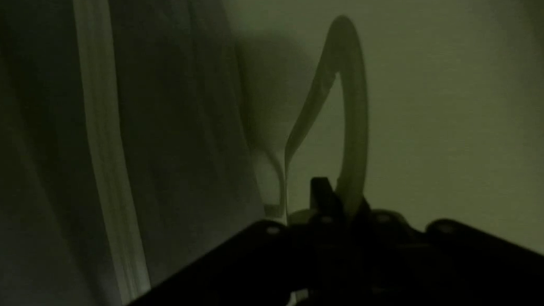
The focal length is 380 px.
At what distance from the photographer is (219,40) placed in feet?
1.78

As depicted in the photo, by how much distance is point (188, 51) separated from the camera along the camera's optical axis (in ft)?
1.56

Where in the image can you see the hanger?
[357, 120]

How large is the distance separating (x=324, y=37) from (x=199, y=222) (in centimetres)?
28.3

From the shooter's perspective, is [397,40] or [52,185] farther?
[397,40]

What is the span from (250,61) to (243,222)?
224 mm

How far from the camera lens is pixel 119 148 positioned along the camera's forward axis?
36.6cm

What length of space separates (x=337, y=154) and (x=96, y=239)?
300 millimetres

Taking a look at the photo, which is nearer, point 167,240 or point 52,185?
point 52,185

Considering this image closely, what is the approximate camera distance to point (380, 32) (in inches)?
19.00

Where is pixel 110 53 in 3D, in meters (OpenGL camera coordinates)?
(-0.155, 0.096, -0.367)

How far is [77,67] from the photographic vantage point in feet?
1.11

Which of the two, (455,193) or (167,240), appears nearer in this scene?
(167,240)

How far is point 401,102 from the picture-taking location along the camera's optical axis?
0.47 meters

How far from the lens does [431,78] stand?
18.30 inches

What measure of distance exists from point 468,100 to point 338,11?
19.4 cm

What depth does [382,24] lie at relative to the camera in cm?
48.2

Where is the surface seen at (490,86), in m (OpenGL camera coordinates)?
(0.249, 0.076, -0.444)
